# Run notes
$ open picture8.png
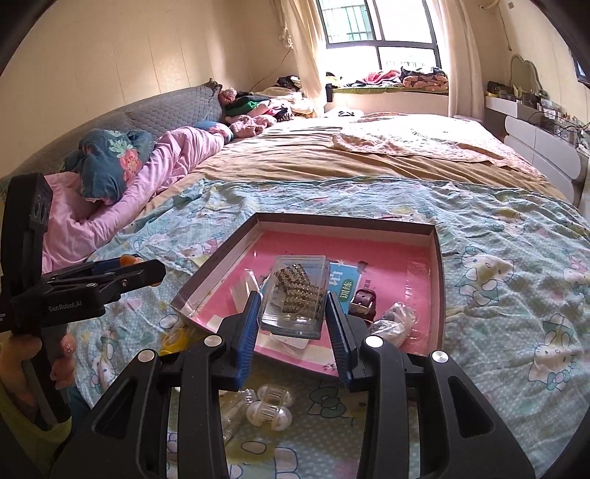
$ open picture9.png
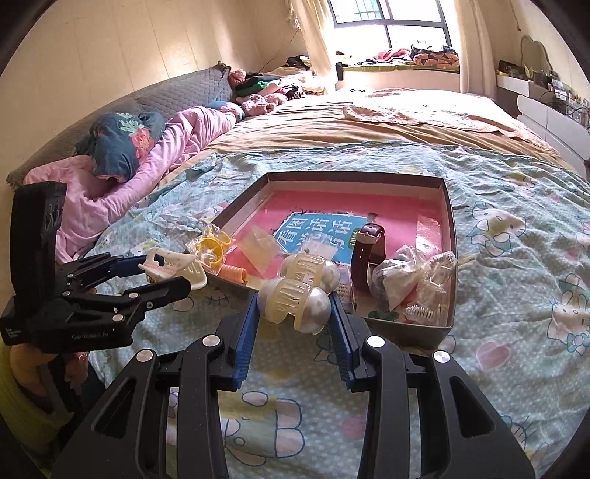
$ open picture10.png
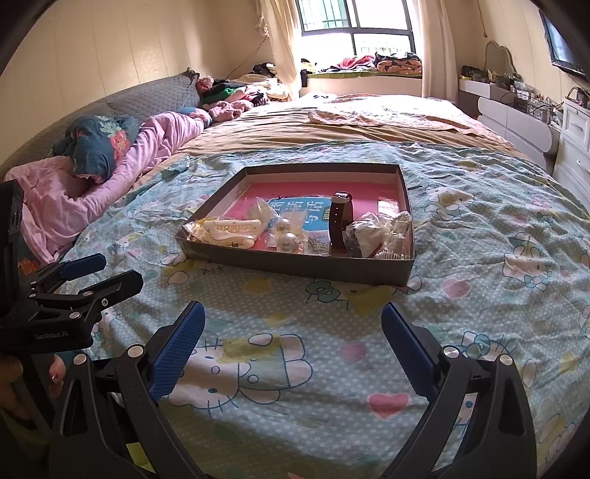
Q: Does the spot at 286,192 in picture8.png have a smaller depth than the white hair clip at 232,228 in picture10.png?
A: no
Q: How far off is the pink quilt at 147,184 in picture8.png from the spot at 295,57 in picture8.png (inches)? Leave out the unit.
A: 92
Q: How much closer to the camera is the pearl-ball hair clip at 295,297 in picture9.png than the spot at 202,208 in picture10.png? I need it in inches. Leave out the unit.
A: 10
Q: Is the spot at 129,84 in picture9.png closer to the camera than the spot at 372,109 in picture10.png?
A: no
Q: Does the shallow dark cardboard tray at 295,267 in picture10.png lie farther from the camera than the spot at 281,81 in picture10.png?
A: no
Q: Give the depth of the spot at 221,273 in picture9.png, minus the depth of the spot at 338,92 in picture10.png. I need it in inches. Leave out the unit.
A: -81
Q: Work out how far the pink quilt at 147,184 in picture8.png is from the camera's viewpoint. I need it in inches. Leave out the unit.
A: 29
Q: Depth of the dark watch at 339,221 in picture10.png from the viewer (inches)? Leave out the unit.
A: 9
